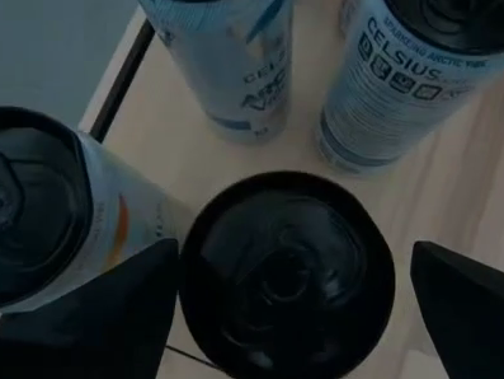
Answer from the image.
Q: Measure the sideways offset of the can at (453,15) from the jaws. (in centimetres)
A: Around 4.3 centimetres to the right.
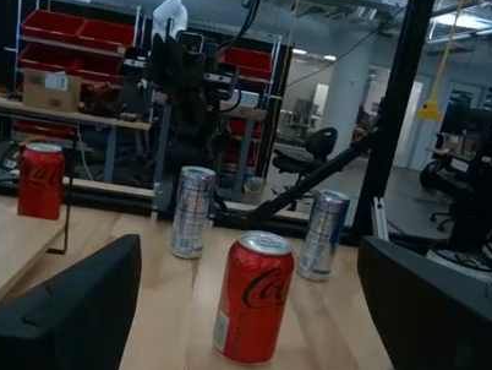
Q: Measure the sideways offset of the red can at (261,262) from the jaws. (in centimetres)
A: Around 2.3 centimetres to the right.
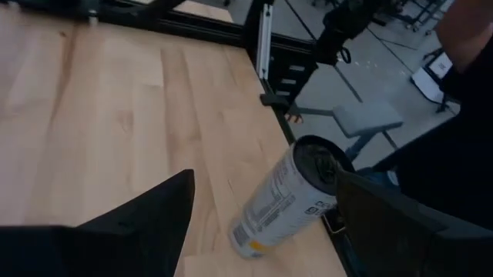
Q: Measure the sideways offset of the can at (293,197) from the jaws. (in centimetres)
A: Around 2.4 centimetres to the right.
